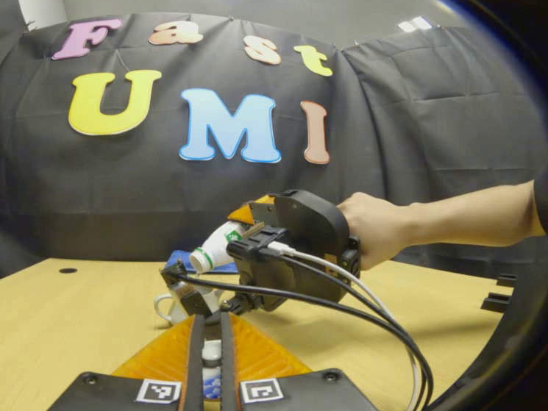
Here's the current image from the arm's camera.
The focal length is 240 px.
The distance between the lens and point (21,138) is 43.1 centimeters.
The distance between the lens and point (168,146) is 71.1 centimeters.
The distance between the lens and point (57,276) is 41.1 centimeters.
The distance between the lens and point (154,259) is 70.7 centimeters.
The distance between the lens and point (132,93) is 66.6 centimeters.
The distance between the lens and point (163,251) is 71.8 centimeters.
